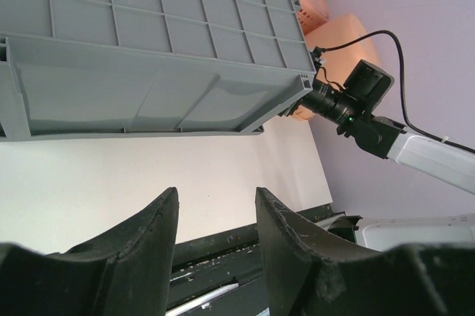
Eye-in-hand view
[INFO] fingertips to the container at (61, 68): 0.20 meters
